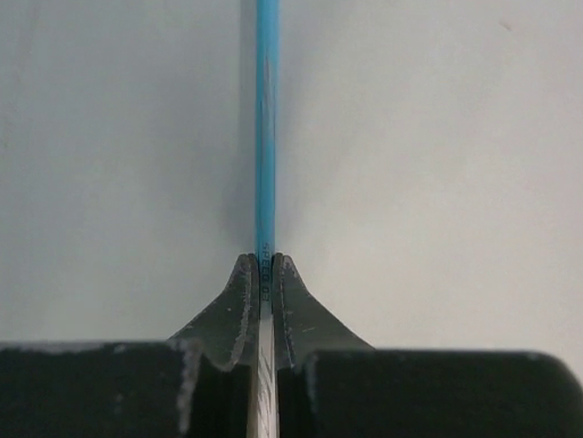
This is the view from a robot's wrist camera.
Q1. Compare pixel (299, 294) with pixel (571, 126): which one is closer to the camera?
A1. pixel (299, 294)

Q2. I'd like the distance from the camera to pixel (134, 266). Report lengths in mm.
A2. 149

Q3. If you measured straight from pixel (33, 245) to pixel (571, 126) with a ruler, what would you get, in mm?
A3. 211

